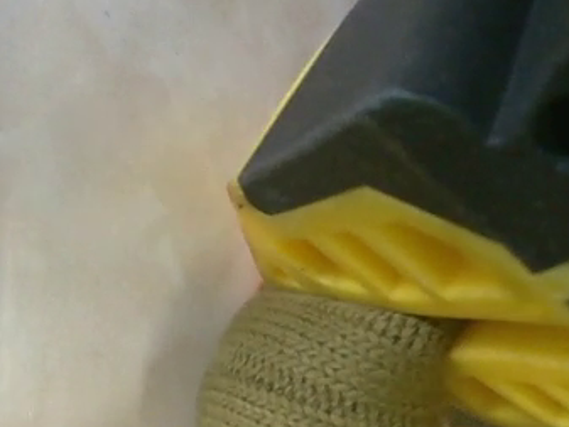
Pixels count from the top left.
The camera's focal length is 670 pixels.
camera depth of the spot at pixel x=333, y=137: 0.05 meters.
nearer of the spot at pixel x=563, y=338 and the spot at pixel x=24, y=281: The spot at pixel x=563, y=338.
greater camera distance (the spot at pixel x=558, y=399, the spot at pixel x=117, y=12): The spot at pixel x=117, y=12.
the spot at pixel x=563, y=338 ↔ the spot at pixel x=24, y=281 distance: 0.07 meters.
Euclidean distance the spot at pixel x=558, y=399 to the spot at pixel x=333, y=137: 0.04 meters.
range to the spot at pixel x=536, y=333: 0.07 meters.
